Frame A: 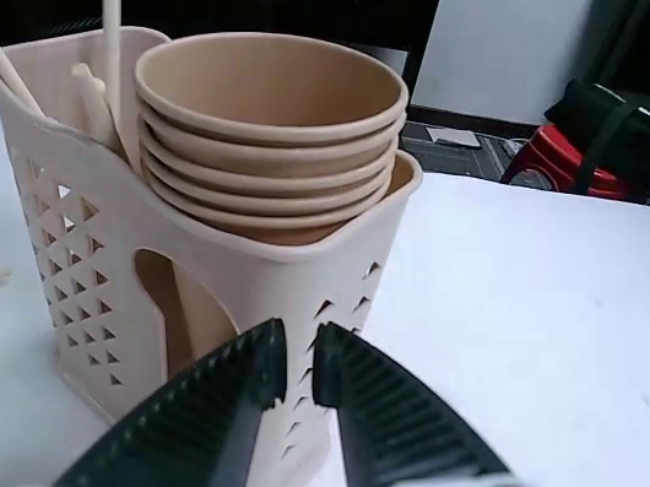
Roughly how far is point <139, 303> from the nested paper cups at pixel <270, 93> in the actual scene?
3 in
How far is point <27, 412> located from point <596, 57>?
77 in
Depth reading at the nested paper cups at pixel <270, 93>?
7 in
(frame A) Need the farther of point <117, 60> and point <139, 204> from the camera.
point <117, 60>
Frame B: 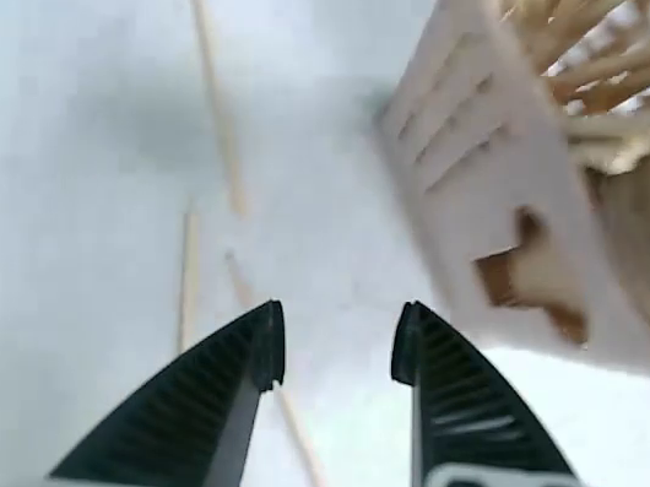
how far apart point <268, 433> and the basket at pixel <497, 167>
7 in
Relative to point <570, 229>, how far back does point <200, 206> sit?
5 in
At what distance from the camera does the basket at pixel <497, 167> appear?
7 in
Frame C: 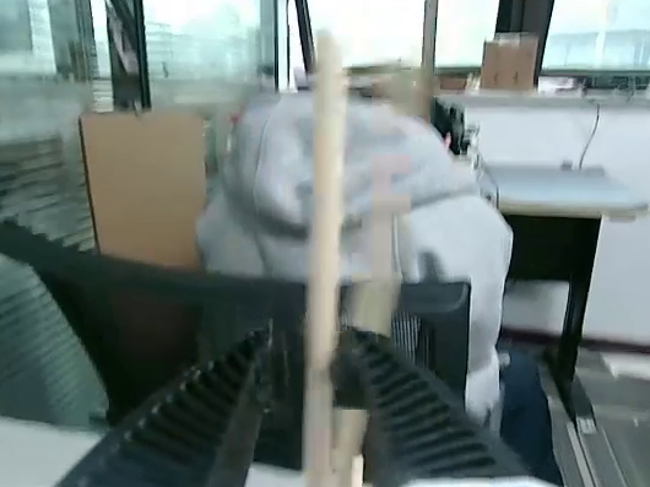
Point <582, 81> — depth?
70 in
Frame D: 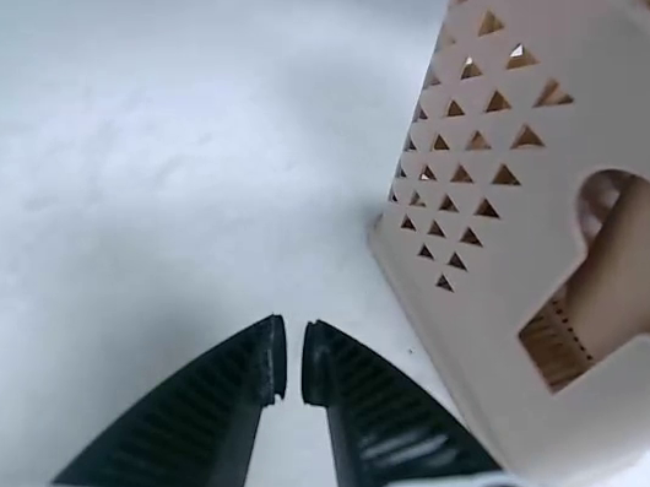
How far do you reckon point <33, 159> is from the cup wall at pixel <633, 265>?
10 in
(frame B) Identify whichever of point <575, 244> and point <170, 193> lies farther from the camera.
point <170, 193>
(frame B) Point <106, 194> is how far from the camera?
11 in
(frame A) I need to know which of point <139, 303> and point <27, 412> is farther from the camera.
point <27, 412>
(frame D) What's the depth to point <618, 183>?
5 in
